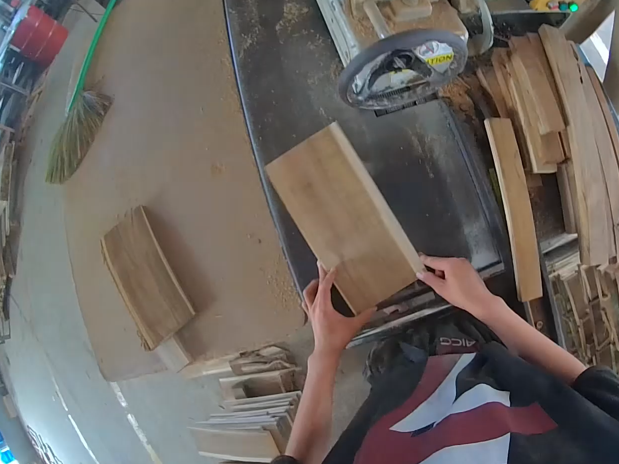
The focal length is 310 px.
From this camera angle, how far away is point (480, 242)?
53.2 cm

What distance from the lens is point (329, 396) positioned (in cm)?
48.2

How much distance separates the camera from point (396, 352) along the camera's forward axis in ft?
1.628

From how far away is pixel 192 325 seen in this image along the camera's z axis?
2.207 feet

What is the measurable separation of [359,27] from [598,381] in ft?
2.123

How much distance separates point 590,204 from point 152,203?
96.0 centimetres

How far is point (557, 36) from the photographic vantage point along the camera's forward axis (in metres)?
0.373

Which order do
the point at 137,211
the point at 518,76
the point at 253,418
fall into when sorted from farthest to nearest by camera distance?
the point at 253,418 > the point at 137,211 > the point at 518,76

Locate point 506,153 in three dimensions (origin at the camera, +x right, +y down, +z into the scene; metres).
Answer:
(0.346, -0.146, 0.454)

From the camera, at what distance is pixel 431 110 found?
560mm

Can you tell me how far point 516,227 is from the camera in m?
0.449

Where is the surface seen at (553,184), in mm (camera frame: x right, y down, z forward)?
(505, -104, 489)

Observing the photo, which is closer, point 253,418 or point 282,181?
point 282,181

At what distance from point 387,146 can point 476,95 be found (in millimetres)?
224

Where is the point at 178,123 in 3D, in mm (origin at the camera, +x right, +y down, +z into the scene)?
(-359, -277, 725)

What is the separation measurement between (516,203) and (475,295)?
0.183 meters

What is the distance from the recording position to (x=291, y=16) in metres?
0.639

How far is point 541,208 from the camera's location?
0.495m

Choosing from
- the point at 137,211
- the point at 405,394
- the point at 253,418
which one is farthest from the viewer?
the point at 253,418

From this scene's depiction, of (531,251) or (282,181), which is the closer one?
(531,251)

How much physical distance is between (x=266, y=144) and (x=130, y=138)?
1.514ft

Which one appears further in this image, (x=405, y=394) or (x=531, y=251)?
(x=531, y=251)

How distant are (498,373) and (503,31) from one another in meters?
0.759
